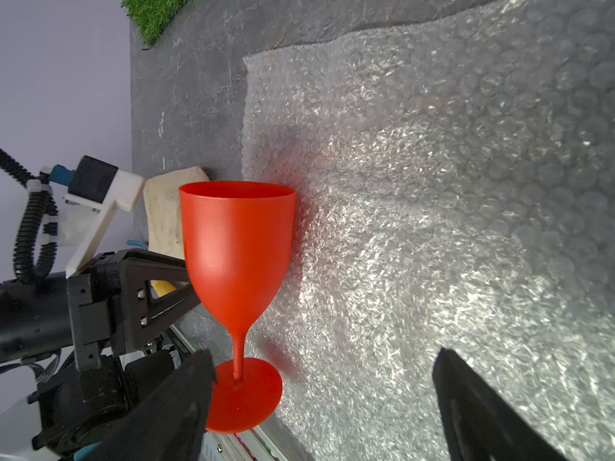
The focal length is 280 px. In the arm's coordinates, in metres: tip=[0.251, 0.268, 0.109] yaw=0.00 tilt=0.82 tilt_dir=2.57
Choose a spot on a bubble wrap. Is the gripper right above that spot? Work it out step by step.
Bubble wrap: at (497, 146)
Spot straight below the gripper: (431, 293)
Gap right in the picture ~ 0.031 m
Gap up in the picture ~ 0.077 m
Picture right, in the arm's axes = (cos(yaw), sin(yaw)) = (cos(0.00), sin(0.00)) = (1.000, 0.000)
Picture up, in the arm's axes = (-sin(yaw), cos(yaw)) = (0.000, 1.000)
Move = gap right * picture right + gap up * picture up = 0.031 * (1.000, 0.000) + 0.077 * (0.000, 1.000) = (0.031, 0.077) m
New position = tip + move = (0.251, 0.268) + (0.031, 0.077) = (0.282, 0.345) m
Length of the move = sqrt(0.031**2 + 0.077**2) = 0.083 m
Lined up (within 0.02 m)? 0.083 >= 0.02, so no
